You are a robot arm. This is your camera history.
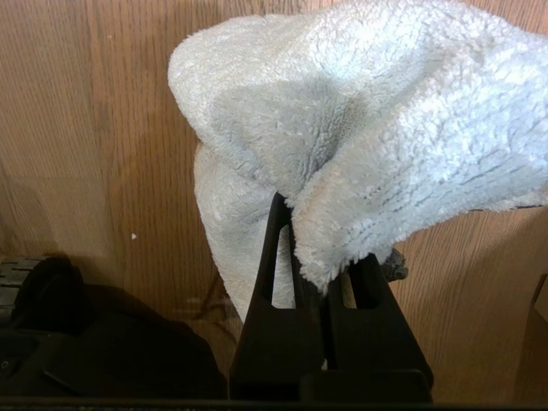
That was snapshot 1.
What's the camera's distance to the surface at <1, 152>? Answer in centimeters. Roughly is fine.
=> 46
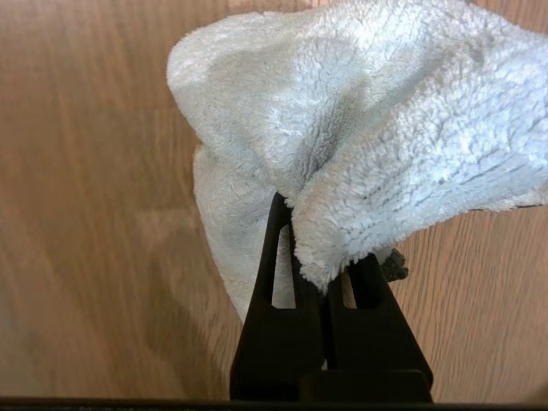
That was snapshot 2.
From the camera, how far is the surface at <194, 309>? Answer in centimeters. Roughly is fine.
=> 36
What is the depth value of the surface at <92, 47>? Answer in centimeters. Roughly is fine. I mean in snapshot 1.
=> 41
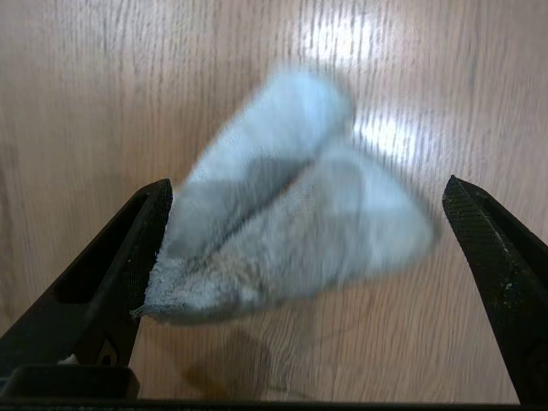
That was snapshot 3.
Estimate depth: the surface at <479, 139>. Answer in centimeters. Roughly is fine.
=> 41
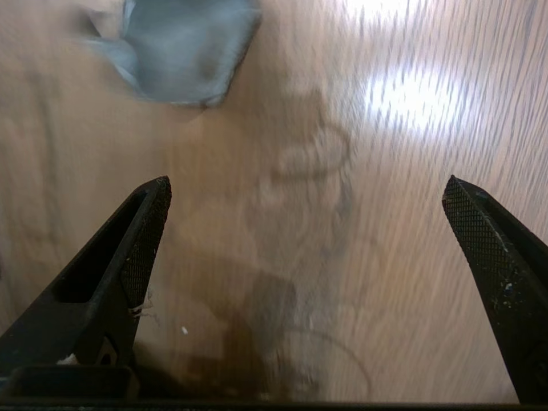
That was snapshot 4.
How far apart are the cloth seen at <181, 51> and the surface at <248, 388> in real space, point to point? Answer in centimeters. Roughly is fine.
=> 49
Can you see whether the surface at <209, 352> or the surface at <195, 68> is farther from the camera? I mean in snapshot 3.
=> surface at <209, 352>
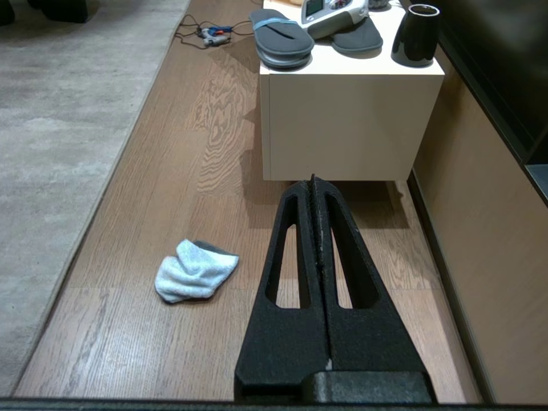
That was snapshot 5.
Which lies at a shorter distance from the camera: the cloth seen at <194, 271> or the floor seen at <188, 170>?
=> cloth
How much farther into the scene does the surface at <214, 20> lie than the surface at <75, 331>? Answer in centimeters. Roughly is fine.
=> 112
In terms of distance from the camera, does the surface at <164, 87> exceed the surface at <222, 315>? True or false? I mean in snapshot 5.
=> true
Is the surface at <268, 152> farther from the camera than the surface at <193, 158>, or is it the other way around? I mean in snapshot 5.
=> surface at <193, 158>
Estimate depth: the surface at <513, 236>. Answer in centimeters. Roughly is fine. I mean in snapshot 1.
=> 49
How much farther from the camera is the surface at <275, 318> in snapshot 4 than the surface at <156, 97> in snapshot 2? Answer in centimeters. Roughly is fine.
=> 25
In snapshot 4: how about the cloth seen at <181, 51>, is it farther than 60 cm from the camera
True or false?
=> false
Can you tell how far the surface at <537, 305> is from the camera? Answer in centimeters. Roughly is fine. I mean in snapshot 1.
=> 54
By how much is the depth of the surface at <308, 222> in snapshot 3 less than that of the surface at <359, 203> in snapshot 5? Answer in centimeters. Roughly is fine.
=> 61
